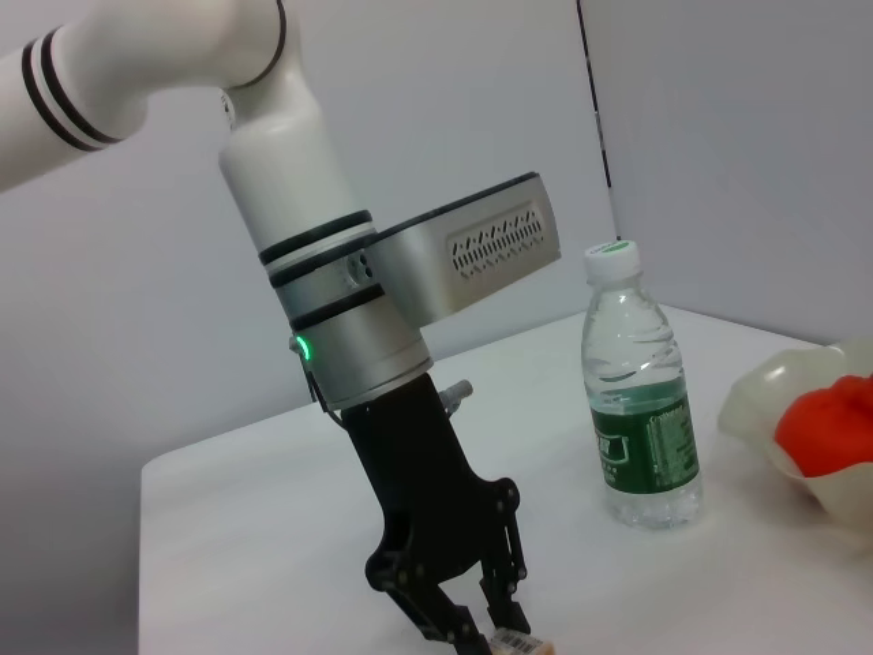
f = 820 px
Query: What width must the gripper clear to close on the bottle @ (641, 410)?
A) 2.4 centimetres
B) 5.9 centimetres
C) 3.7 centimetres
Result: B)
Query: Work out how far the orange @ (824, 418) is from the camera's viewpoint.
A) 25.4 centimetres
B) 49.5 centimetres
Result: B)
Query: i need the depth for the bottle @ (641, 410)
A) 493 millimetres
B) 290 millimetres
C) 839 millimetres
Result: A)
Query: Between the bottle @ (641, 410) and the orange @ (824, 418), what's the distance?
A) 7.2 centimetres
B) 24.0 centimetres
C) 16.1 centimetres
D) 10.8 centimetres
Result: D)
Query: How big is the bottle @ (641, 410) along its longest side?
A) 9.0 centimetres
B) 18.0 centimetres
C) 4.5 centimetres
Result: B)
